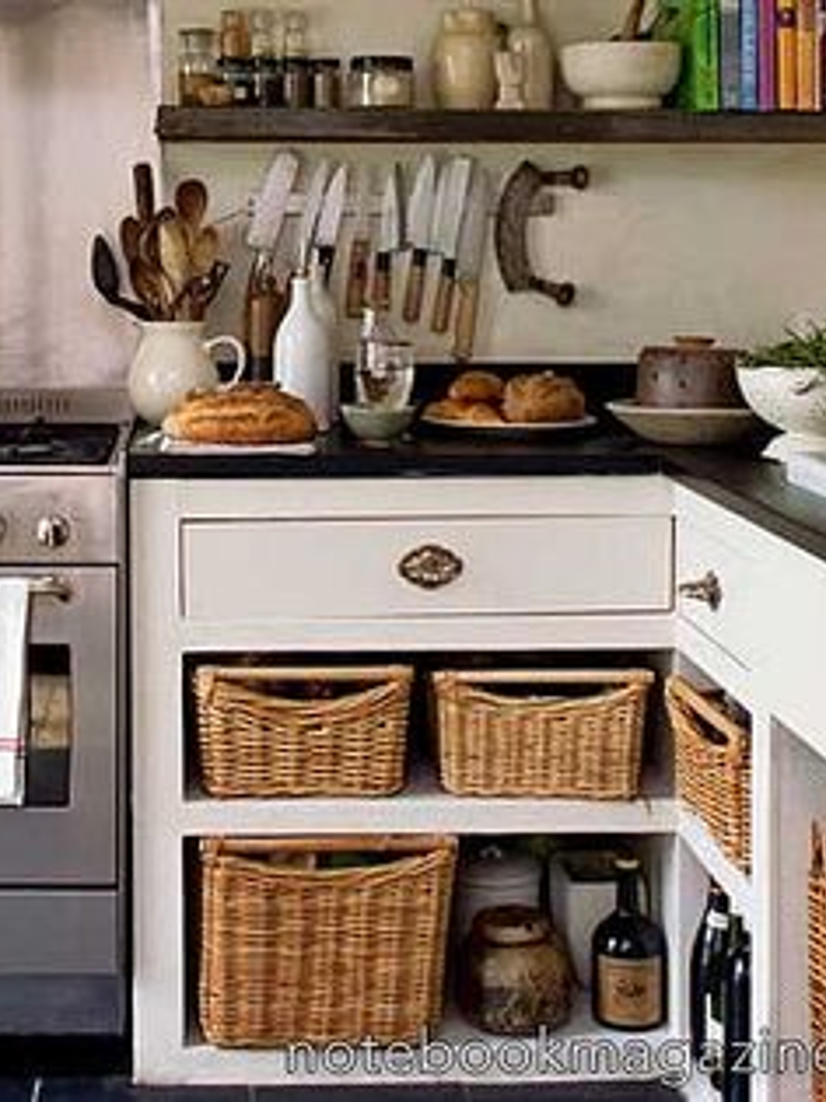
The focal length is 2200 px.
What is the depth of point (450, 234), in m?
3.758
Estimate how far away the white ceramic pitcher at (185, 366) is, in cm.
360.9
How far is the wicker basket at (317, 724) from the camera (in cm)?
320.9
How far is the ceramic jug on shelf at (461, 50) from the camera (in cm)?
364.1
